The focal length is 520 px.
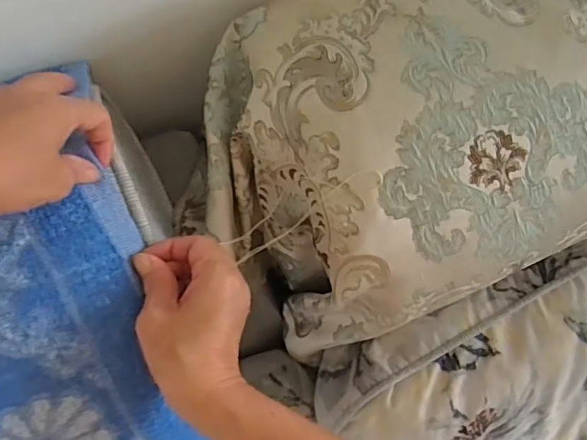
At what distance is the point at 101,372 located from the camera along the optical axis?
387mm

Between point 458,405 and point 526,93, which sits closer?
point 526,93

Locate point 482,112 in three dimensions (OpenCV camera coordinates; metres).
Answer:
(0.151, -0.085, 0.387)

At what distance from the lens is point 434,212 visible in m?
0.405

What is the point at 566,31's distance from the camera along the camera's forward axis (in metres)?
0.386

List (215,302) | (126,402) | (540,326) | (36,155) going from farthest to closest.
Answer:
(540,326)
(126,402)
(215,302)
(36,155)

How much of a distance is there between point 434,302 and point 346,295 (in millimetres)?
96

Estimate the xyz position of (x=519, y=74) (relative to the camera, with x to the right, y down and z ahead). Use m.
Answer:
(0.182, -0.117, 0.383)

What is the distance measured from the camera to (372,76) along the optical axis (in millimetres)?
389

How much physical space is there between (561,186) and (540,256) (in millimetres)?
100

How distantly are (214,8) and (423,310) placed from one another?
0.342m

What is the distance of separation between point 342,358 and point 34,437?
279mm

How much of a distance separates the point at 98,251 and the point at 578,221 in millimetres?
404

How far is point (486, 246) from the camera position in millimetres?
430

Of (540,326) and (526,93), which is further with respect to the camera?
(540,326)

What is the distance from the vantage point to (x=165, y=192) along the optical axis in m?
0.511

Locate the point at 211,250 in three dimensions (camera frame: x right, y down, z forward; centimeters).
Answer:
(-5.3, 2.1, 39.1)

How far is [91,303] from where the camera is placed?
0.379 meters

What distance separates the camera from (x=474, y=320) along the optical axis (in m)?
0.532

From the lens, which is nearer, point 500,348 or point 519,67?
point 519,67

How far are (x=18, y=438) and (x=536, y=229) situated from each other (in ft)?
1.349

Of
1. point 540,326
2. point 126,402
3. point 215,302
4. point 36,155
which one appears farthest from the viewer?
point 540,326

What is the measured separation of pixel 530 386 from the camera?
54.0cm
